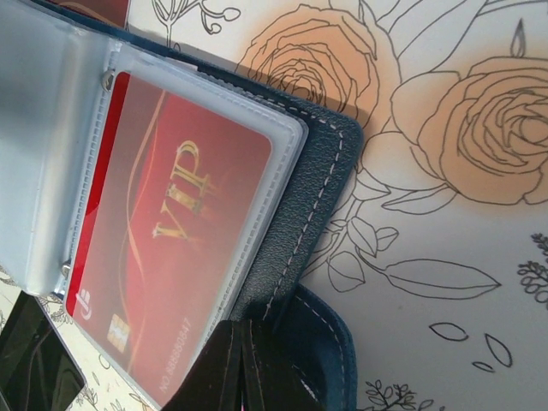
Operator: At what distance from the camera does the surface at [101, 225] appear? Tell me briefly.
Robot: Relative to the camera, the surface at [101, 225] sits at a depth of 109 mm.
Operator: At what distance from the camera does the surface at [472, 56] appear? Tell me briefly.
Robot: Relative to the camera, the surface at [472, 56] sits at a depth of 71 mm.
Operator: At what distance from the camera does the surface at [336, 104] appear? Tell me briefly.
Robot: Relative to the camera, the surface at [336, 104] sits at a depth of 83 mm.
Operator: At what distance from the camera does the surface at [260, 231] appear? Tell me briefly.
Robot: Relative to the camera, the surface at [260, 231] sits at a depth of 86 mm.
Operator: At what distance from the camera does the surface at [187, 236] appear? Tell me briefly.
Robot: Relative to the camera, the surface at [187, 236] sits at a depth of 94 mm.
